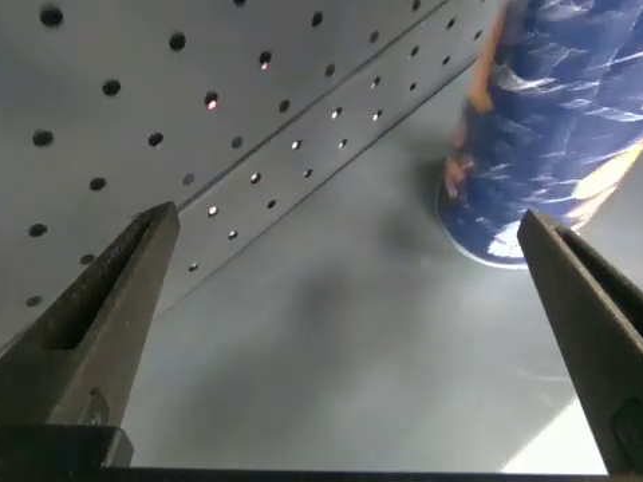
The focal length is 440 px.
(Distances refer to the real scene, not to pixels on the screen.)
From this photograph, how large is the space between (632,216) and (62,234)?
24.6 cm

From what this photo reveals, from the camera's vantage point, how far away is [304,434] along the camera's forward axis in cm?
18.4

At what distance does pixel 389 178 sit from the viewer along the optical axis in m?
0.232

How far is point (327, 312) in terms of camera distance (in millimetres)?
205

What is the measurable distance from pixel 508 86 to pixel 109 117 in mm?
123

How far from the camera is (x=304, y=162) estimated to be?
214 mm

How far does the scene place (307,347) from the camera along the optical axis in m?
0.200

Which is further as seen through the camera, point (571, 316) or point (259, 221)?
point (259, 221)

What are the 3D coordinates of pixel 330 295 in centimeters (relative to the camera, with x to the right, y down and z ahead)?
(0.4, 2.6, 20.9)

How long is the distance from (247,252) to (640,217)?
19.1 centimetres

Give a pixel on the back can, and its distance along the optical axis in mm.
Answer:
(568,121), 131 mm

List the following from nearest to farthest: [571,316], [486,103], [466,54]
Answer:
1. [571,316]
2. [486,103]
3. [466,54]

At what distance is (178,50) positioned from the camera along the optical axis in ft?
0.445

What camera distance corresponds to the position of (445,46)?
228 millimetres

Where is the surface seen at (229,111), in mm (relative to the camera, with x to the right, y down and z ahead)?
(-35, -49, 165)

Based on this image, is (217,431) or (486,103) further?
(217,431)

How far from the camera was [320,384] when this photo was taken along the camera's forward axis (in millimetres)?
192

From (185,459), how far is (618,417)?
0.165 metres
